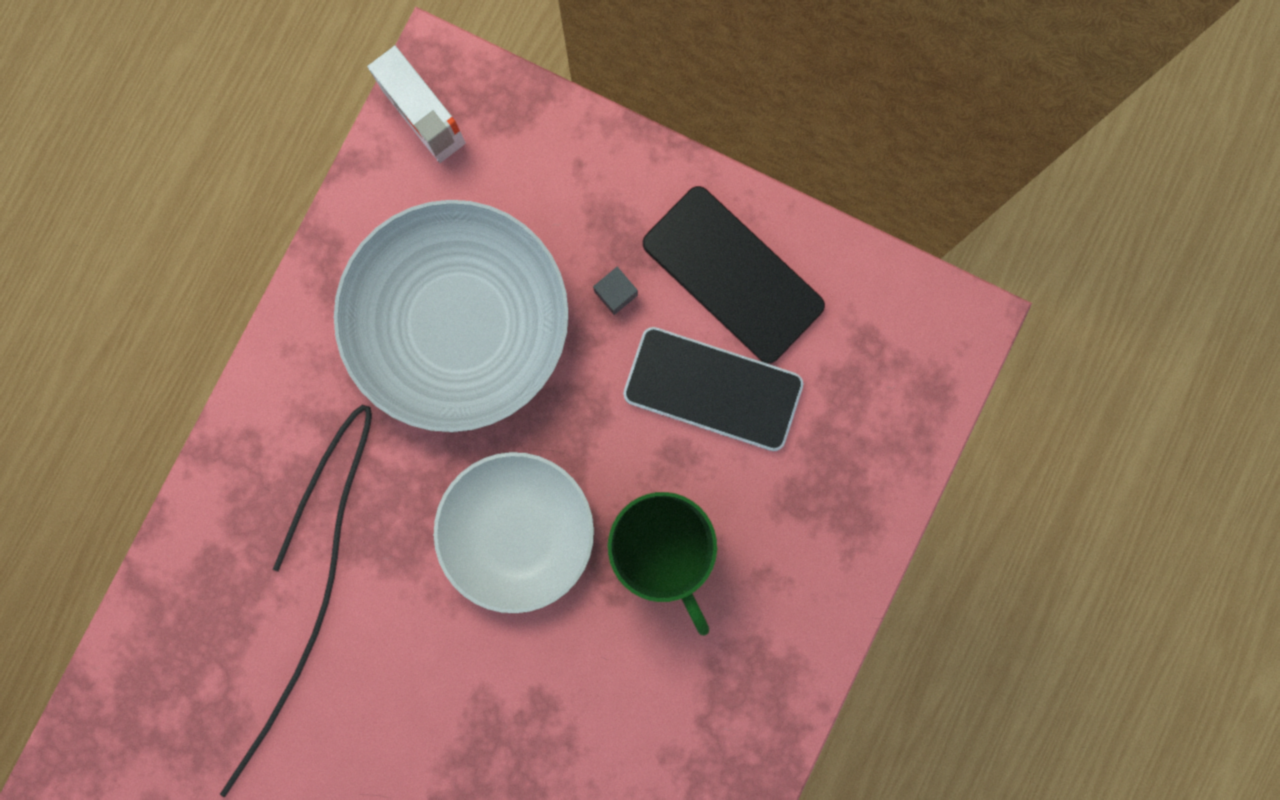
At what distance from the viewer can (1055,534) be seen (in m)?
1.910

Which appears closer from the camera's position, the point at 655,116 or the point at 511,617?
the point at 511,617

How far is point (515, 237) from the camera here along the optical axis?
3.445 ft

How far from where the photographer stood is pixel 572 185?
1.086 metres

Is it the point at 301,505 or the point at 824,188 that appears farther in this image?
the point at 824,188

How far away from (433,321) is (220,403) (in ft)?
0.633

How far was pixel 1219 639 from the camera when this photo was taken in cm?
189.5

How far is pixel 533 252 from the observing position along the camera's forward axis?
104.7 cm

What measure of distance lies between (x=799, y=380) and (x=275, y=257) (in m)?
1.148

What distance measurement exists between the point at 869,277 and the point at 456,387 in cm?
36.3

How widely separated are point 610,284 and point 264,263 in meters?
1.063

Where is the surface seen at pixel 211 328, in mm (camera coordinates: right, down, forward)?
(-659, -110, 1941)

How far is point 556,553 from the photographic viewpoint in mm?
1052

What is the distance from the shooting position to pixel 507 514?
1.056 m

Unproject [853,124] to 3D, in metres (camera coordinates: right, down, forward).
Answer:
(0.258, -0.333, 1.529)

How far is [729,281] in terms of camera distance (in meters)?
1.070

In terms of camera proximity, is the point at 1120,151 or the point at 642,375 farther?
the point at 1120,151
